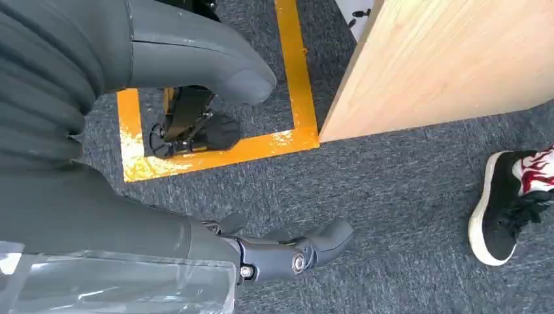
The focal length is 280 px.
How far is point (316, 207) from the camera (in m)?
0.734
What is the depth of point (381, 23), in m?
0.275
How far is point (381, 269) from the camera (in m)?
0.702
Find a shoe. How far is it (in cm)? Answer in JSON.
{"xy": [509, 209], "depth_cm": 62.6}
